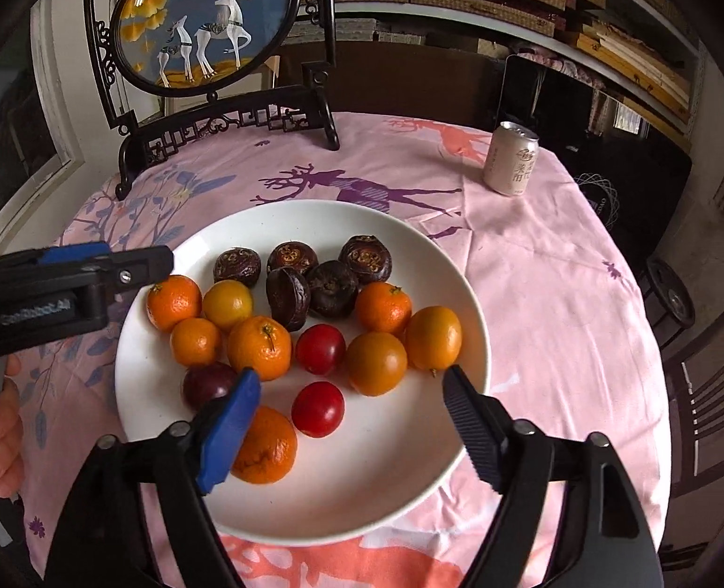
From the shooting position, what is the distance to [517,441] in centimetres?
6.5

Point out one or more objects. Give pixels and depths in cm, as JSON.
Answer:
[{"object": "pink tablecloth", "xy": [545, 288], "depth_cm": 22.9}, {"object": "pale can", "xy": [511, 157], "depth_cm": 29.0}, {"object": "red fruit", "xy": [318, 409], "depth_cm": 14.1}]

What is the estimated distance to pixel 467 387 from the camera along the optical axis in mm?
94

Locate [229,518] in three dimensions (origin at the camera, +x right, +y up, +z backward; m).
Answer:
(-0.066, -0.114, -0.101)

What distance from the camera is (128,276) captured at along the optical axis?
0.092 metres

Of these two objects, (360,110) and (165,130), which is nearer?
(165,130)

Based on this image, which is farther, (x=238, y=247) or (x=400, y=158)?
(x=400, y=158)

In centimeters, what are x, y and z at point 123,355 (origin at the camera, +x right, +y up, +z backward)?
(-16.6, -4.3, -14.6)

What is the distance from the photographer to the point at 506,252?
0.253 m

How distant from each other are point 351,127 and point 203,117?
0.840 feet

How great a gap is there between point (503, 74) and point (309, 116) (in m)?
0.758

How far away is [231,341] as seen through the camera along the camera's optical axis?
0.155 metres

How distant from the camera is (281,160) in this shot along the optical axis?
0.362 m

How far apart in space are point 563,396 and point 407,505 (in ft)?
0.474

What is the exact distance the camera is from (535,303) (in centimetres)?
22.0

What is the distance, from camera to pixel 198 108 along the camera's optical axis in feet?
1.106

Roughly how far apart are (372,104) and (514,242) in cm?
92.2

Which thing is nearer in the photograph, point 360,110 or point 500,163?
point 500,163
